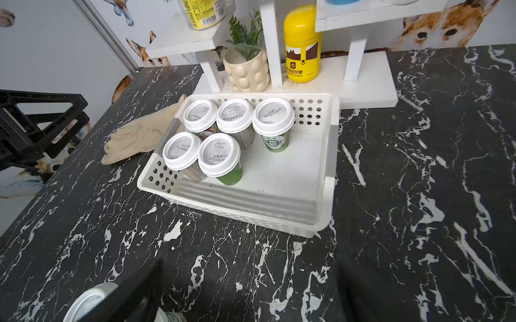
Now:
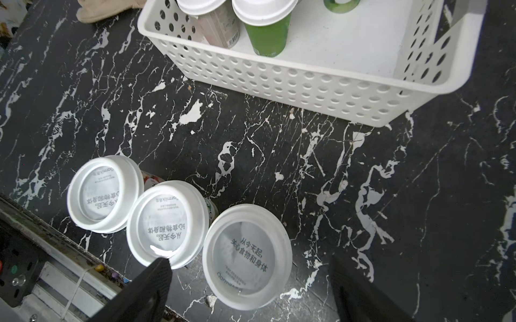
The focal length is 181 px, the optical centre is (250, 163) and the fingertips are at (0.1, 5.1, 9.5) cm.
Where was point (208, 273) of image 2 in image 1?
out of view
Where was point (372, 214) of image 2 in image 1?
[315, 320]
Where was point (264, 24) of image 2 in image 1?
[219, 175]
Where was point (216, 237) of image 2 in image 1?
out of view
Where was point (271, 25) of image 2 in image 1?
[224, 175]
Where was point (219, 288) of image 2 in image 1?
out of view
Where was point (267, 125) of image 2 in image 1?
[230, 239]
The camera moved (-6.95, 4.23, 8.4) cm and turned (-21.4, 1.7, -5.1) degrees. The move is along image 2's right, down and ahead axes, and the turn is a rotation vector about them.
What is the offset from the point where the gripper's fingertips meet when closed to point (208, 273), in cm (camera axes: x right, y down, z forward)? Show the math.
In image 1: out of view, so can't triangulate
Depth by eye ~ 13.4 cm
Right of the camera ~ -3.1 cm
Down from the camera ~ 7.6 cm
Offset = (right, down, depth) - fingertips = (-3.1, 7.6, 13.4) - (0.1, 5.1, 9.5) = (-3.2, 2.5, 3.9) cm
Would closing now pinch that exact spot? no
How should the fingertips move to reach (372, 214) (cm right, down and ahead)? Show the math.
In image 1: (315, 320)
Lens distortion: small
Without the rotation = (315, 320) rotated by (21.4, -1.7, 5.1) degrees = (288, 230)
Parallax in x = 288 - 372 = -84 px
Pixels from centre = 288 - 250 = 38 px
Depth = (focal length * move right - pixels from centre * move ahead) / parallax = (181 * (-6.95) - 38 * 8.4) / (-84) = (-1257.95 - 319.2) / (-84) = -1577.15 / (-84) = 18.8 cm
Right of the camera ~ 12.7 cm
Down from the camera ~ 5.0 cm
Offset = (right, down, depth) - fingertips = (12.7, 5.0, 18.8) - (0.1, 5.1, 9.5) = (12.6, -0.1, 9.3) cm
Would closing now pinch that exact spot? no
